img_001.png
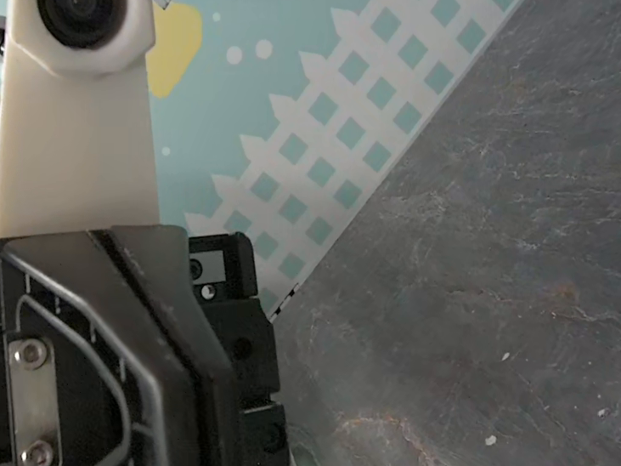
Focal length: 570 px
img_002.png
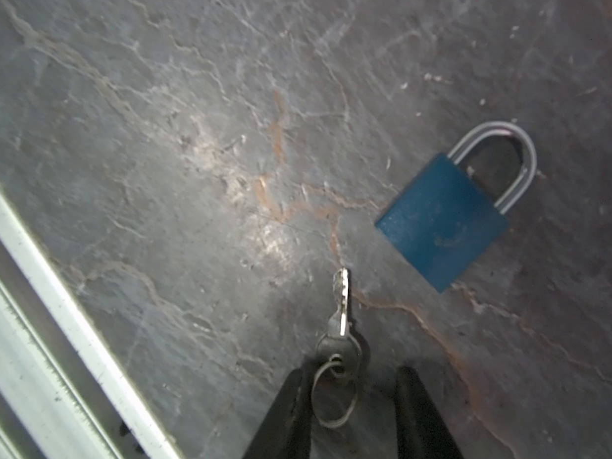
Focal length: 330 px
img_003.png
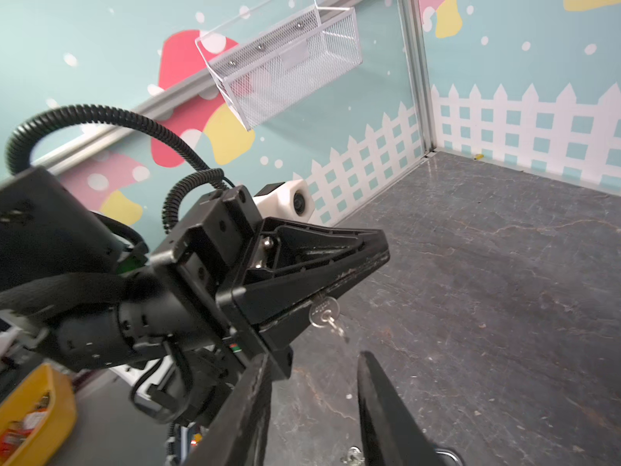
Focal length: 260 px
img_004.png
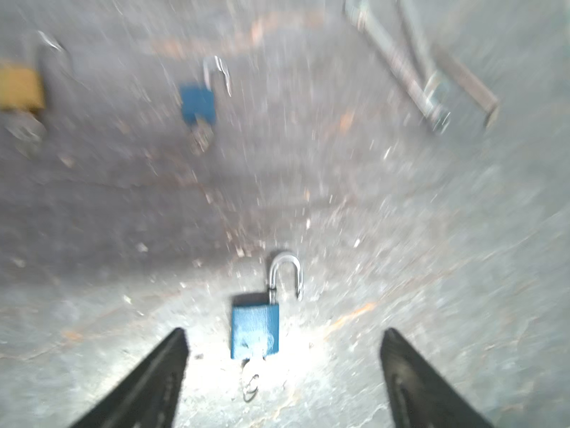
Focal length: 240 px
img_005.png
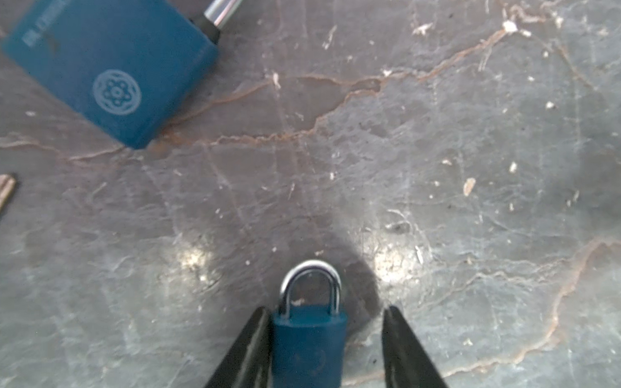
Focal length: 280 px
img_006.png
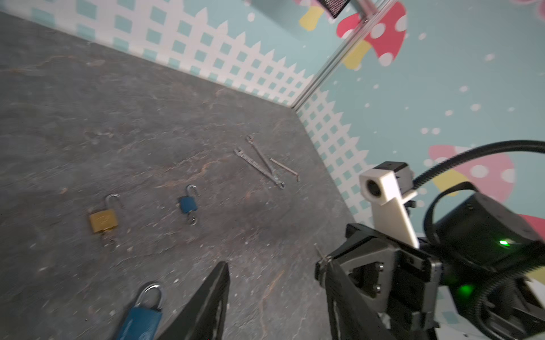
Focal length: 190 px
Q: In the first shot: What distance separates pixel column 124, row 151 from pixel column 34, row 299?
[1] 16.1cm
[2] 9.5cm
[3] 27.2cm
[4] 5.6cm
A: [4] 5.6cm
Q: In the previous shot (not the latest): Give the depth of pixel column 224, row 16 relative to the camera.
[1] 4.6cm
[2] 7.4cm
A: [2] 7.4cm
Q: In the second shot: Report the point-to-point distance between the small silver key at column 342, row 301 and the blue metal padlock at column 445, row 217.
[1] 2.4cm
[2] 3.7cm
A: [2] 3.7cm
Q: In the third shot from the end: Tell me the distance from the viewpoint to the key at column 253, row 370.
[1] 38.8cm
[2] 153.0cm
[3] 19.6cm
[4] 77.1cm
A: [3] 19.6cm
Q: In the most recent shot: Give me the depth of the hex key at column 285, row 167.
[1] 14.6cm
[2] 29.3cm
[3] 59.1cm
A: [3] 59.1cm
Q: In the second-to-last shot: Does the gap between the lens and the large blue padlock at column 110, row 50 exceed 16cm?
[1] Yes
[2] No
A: [2] No
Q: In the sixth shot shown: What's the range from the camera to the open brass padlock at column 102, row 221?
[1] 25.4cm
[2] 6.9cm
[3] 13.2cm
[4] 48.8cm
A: [1] 25.4cm
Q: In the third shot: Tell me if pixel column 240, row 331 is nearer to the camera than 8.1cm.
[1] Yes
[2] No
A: [2] No
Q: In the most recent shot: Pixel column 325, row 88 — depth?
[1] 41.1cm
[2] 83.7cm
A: [2] 83.7cm
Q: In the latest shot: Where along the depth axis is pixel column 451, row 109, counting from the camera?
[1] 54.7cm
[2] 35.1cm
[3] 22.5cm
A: [1] 54.7cm
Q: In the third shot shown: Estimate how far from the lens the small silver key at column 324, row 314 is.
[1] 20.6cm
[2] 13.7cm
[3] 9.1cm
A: [2] 13.7cm
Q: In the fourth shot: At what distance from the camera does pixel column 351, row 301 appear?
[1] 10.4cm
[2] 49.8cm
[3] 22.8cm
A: [3] 22.8cm
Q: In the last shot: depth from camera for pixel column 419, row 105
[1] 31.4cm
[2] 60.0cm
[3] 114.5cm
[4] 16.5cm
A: [2] 60.0cm
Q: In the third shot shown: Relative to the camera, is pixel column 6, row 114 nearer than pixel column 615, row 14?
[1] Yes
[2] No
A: [2] No
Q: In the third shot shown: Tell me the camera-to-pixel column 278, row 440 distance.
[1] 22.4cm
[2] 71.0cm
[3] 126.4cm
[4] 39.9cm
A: [4] 39.9cm
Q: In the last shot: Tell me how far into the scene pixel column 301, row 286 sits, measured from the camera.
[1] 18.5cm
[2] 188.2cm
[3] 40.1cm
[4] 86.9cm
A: [3] 40.1cm
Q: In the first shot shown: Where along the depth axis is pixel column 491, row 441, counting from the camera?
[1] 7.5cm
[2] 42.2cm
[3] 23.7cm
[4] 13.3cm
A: [2] 42.2cm
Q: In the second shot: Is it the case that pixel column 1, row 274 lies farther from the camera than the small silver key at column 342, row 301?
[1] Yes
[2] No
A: [1] Yes
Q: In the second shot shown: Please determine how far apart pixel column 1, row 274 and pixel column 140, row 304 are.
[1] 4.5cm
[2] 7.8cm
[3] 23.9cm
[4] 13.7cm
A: [1] 4.5cm
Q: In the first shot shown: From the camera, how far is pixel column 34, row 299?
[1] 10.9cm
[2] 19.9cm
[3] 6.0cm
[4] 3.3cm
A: [1] 10.9cm
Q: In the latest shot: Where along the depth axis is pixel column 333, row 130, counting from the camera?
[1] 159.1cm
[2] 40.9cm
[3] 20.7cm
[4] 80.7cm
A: [4] 80.7cm
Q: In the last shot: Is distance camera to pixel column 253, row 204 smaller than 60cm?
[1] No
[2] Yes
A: [2] Yes
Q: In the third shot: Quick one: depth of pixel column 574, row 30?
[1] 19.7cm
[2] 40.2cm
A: [2] 40.2cm
